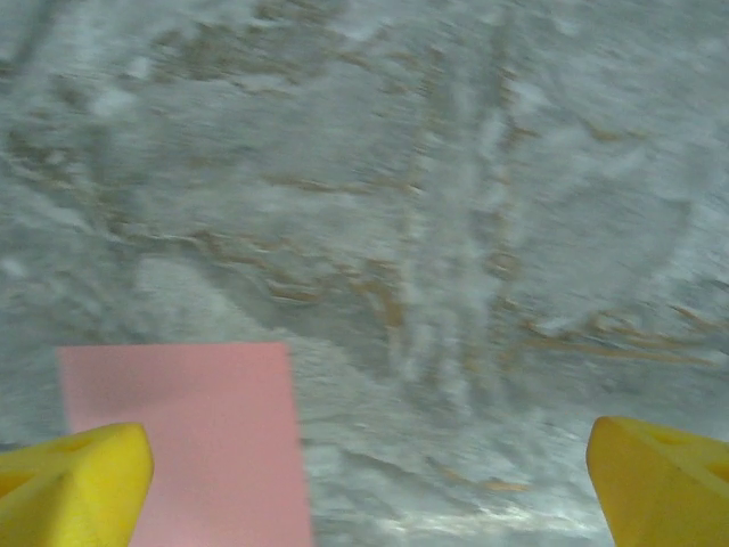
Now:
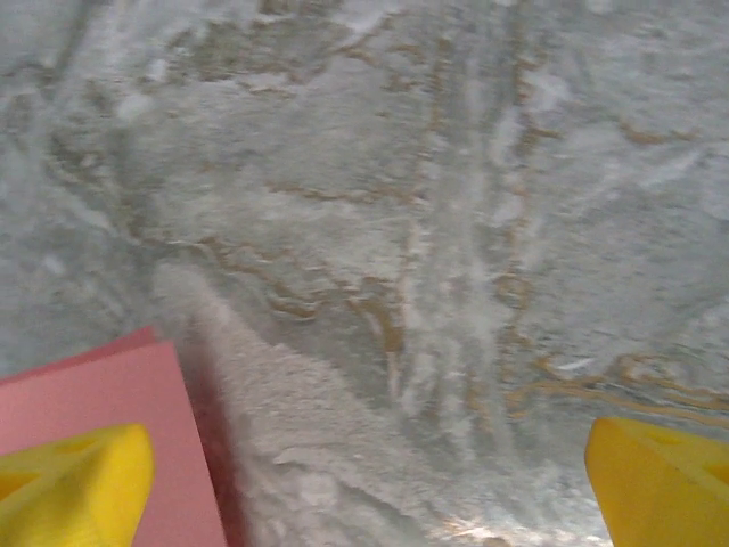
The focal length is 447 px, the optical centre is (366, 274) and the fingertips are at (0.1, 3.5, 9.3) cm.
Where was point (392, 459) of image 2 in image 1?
[394, 423]
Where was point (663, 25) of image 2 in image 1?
[618, 48]
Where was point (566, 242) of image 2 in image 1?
[546, 222]
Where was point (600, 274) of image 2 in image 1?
[574, 247]
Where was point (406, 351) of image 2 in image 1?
[406, 324]
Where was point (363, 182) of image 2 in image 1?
[363, 175]
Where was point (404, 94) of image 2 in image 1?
[401, 96]
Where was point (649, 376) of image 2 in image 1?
[614, 327]
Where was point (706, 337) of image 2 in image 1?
[658, 293]
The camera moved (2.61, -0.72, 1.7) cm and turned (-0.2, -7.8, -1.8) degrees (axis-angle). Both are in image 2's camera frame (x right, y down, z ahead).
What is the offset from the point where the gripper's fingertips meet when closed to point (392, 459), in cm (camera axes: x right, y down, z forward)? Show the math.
Same point in image 1: (394, 423)
Lens distortion: small
Without the rotation = (394, 423) rotated by (0.2, 7.8, 1.8) degrees = (451, 426)
Shift in x = 451 - 392 = 59 px
Pixels from centre = 451 - 366 = 85 px
Depth = (focal length * move right - pixels from centre * move ahead) / shift = (447 * 2.61 - 85 * 1.7) / 59 = (1166.67 - 144.5) / 59 = 1022.17 / 59 = 17.3 cm
Right of the camera = (x - centre x) * depth / focal length = (392 - 366) * 17.3 / 447 = 1.0 cm
Down from the camera = (y - centre y) * depth / focal length = (459 - 274) * 17.3 / 447 = 7.2 cm
Offset = (right, down, depth) - fingertips = (1.0, 7.2, 17.3) - (0.1, 3.5, 9.3) = (0.9, 3.7, 8.0) cm
Would closing now pinch that exact spot? no
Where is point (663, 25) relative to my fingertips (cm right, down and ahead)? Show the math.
Same point in image 1: (618, 48)
Lens distortion: small
Without the rotation = (618, 48) rotated by (0.2, 7.8, 1.8) degrees = (714, 34)
Shift in x = 714 - 663 = 51 px
Pixels from centre = 714 - 366 = 348 px
Depth = (focal length * move right - pixels from centre * move ahead) / shift = (447 * 2.61 - 348 * 1.7) / 51 = (1166.67 - 591.6) / 51 = 575.07 / 51 = 11.3 cm
Right of the camera = (x - centre x) * depth / focal length = (663 - 366) * 11.3 / 447 = 7.5 cm
Down from the camera = (y - centre y) * depth / focal length = (25 - 274) * 11.3 / 447 = -6.3 cm
Offset = (right, down, depth) - fingertips = (7.5, -6.3, 11.3) - (0.1, 3.5, 9.3) = (7.4, -9.8, 2.0) cm
Would closing now pinch that exact spot? no
